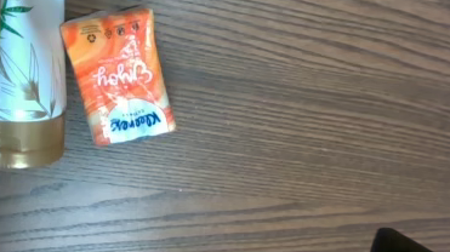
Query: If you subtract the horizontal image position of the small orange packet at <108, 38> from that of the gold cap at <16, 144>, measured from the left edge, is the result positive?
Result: No.
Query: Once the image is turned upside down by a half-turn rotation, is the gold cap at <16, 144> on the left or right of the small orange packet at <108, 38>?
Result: Right.
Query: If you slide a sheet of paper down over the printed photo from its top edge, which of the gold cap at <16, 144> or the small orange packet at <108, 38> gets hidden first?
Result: The small orange packet.
